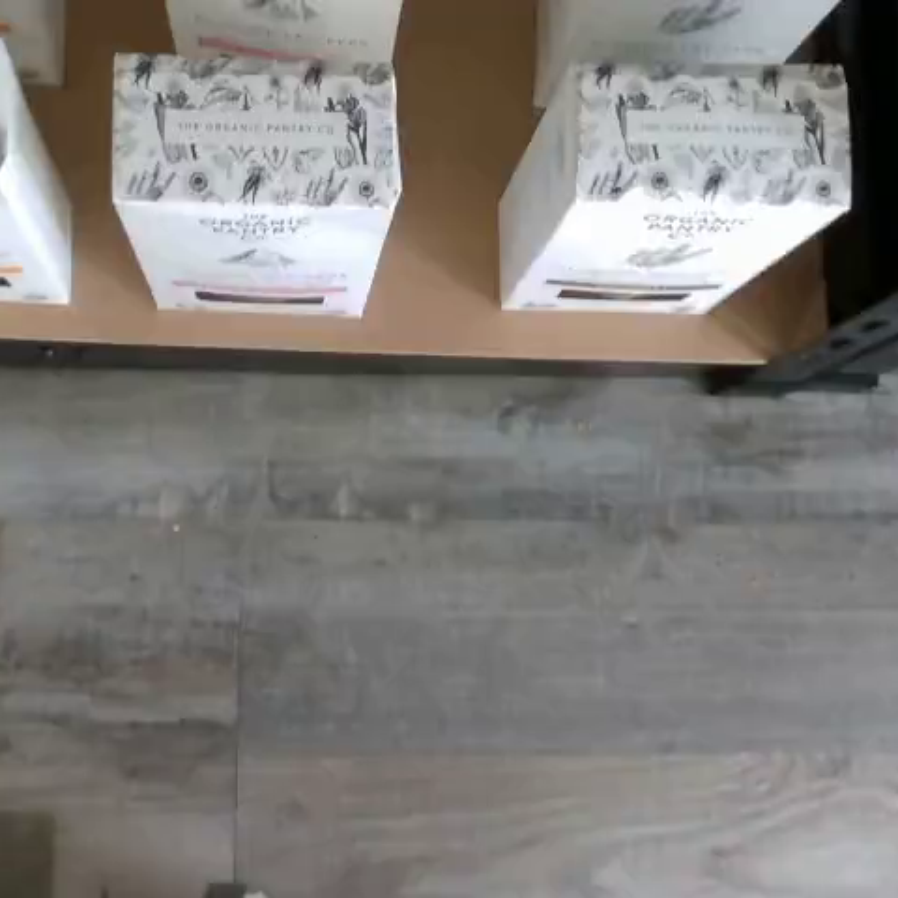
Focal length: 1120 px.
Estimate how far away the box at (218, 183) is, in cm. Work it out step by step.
Physical size ≈ 12.0 cm
Edge pixels: (115, 180), (399, 190)
Apparent size = √((399 - 115)² + (190 - 180)²) = 284 px
Distance = focal length × physical size / apparent size = 1120 × 12.0 / 284 = 47.3 cm
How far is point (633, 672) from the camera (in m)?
0.71
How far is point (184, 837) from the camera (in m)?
0.68
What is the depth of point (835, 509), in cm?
72.9
